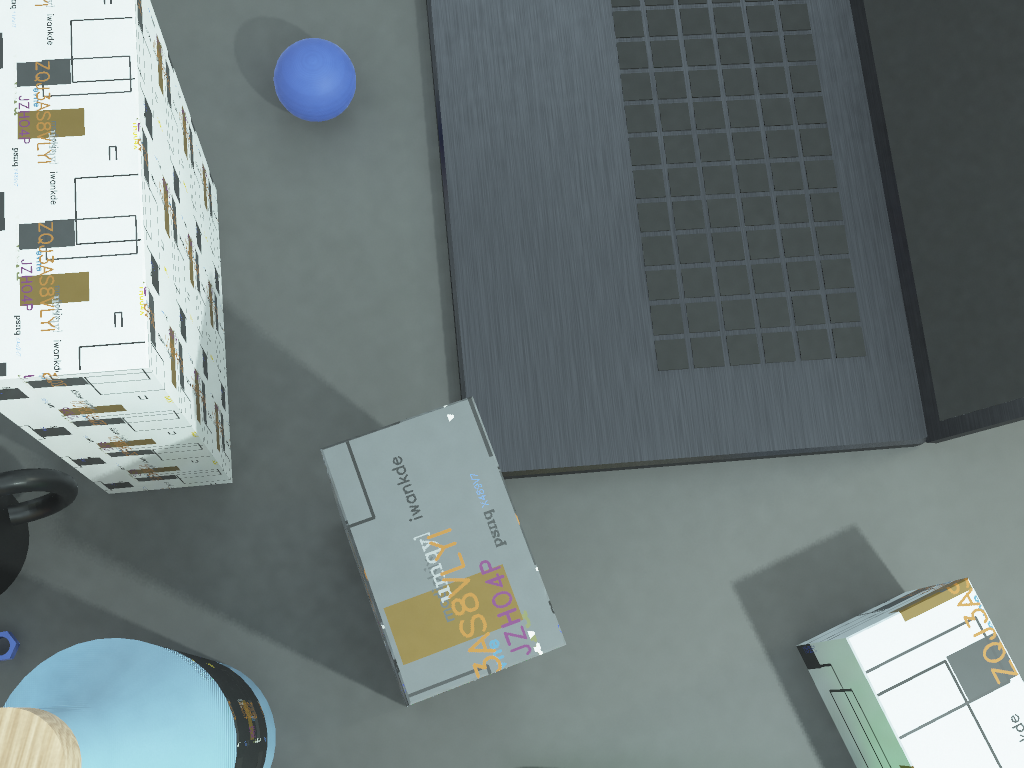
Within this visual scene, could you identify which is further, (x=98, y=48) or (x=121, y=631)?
(x=121, y=631)

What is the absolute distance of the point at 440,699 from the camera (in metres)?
0.611

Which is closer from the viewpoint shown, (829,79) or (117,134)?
(117,134)

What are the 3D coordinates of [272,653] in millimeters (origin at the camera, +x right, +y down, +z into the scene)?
(-115, 130, 609)

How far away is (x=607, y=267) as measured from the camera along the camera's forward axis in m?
0.661

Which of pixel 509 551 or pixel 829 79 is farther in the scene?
pixel 829 79

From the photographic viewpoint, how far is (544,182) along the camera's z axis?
26.38 inches

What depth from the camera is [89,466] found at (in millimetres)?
555

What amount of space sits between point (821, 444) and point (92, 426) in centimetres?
35.9

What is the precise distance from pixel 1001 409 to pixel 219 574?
39.0 centimetres

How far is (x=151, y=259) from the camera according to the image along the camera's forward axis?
44.0cm

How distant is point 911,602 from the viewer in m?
0.580

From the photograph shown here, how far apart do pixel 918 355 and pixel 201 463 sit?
1.206ft

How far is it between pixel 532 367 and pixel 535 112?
0.142m

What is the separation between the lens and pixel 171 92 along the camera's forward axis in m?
0.525

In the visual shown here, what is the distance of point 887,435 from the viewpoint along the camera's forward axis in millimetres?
652

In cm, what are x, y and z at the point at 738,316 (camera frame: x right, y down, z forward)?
(11.8, -3.5, 66.0)
